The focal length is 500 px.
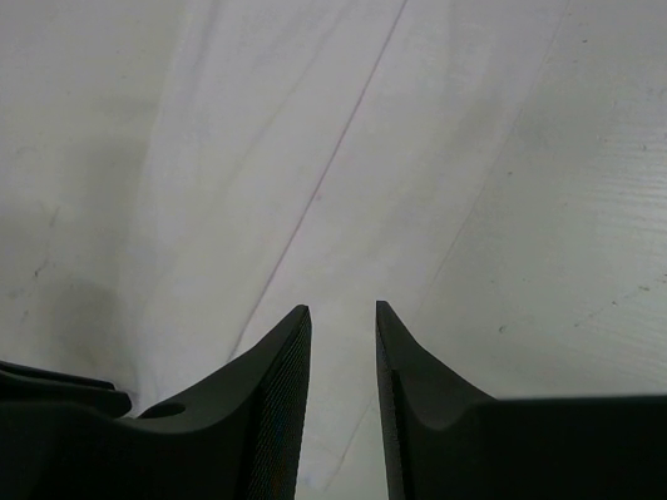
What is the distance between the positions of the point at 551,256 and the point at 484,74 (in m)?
0.09

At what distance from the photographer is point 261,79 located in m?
0.30

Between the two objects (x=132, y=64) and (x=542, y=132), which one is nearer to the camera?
(x=542, y=132)

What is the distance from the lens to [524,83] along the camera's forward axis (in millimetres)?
214

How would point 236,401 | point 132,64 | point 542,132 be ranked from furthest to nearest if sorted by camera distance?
point 132,64 → point 542,132 → point 236,401

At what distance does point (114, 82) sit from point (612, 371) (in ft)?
1.26

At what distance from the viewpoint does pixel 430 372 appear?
0.299ft

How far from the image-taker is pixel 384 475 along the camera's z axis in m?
0.23

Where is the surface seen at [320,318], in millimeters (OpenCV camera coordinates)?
(-7, 36, 259)

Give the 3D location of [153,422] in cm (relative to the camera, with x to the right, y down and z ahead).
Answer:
(-2.4, 2.4, 6.8)

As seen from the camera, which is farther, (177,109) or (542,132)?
(177,109)

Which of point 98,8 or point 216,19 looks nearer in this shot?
point 216,19

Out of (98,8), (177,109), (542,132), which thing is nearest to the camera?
(542,132)

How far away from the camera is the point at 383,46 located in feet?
0.84

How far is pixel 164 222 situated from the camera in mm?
334

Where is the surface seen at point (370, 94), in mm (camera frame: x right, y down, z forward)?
(19, -81, 257)

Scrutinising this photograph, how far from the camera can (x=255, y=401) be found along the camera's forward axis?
0.263ft

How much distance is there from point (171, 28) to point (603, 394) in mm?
350

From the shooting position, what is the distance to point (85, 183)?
1.281 ft

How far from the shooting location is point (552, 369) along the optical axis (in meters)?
0.20

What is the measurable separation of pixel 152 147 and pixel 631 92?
0.29 meters

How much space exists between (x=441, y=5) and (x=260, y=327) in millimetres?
194

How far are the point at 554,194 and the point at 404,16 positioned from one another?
0.12 meters
